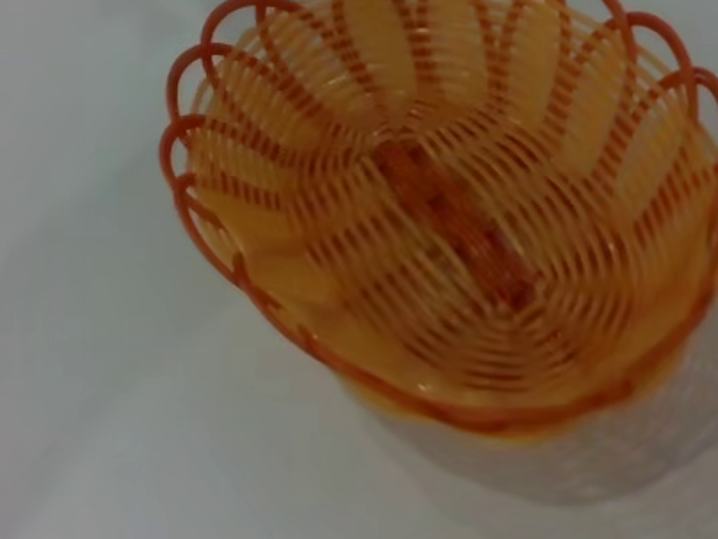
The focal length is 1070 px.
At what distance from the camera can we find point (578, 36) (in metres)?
0.318

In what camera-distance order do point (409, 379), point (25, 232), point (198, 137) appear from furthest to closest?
point (25, 232) > point (198, 137) > point (409, 379)

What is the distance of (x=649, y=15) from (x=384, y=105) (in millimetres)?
105

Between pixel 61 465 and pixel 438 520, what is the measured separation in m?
0.113

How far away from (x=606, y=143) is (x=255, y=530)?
0.148 metres

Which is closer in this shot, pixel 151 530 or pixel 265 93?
pixel 151 530

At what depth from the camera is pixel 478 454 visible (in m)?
0.292

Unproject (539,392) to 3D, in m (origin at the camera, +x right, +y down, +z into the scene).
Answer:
(0.047, 0.032, 0.277)

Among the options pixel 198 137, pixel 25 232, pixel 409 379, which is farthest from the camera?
pixel 25 232

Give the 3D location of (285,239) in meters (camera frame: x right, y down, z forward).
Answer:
(-0.022, -0.009, 0.320)

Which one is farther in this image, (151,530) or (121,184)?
(121,184)

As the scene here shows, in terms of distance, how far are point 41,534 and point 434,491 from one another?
0.362 ft

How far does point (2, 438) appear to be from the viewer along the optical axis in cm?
32.9

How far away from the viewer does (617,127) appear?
30.7 cm

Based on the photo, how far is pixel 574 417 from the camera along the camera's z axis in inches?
10.85

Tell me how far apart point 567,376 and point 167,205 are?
163 millimetres

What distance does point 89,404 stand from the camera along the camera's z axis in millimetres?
330

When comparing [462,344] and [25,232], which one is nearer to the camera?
[462,344]

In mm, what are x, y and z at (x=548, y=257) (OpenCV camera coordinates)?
(54, -4, 303)

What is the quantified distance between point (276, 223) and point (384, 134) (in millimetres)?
49

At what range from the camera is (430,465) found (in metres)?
0.293

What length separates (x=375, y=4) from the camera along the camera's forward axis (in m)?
0.353

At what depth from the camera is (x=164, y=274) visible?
357 millimetres
